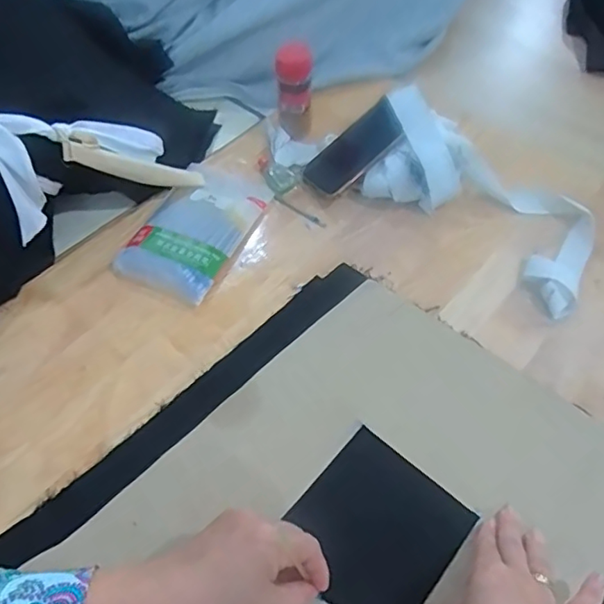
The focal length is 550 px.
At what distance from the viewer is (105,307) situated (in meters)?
0.564

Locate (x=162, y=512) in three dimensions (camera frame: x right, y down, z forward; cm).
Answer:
(-11.1, 16.7, 43.8)

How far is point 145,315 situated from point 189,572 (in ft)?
0.925

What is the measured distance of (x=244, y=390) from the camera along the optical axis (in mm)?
498

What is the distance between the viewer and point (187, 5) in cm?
74.2

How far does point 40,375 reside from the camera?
52.2 cm

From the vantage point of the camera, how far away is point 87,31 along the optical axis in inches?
26.51

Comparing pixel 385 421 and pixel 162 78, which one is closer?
pixel 385 421

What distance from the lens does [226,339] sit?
0.543m

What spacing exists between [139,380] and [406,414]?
24.7 centimetres

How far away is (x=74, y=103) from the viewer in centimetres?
70.3

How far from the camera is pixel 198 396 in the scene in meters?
0.501

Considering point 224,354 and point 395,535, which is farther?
point 224,354

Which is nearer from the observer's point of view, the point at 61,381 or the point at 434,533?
the point at 434,533

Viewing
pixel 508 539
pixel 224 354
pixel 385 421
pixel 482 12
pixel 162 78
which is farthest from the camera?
pixel 482 12

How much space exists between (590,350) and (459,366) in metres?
0.129

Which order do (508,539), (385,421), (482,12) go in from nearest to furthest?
(508,539) < (385,421) < (482,12)

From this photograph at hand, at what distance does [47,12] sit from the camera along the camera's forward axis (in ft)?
2.089

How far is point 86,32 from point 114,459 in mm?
513

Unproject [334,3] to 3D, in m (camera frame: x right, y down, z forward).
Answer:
(0.044, -0.409, 0.758)

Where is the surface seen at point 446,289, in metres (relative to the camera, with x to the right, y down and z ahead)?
(0.148, -0.013, 0.568)

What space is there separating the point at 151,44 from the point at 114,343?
41.8 cm

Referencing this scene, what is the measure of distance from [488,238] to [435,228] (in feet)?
0.188
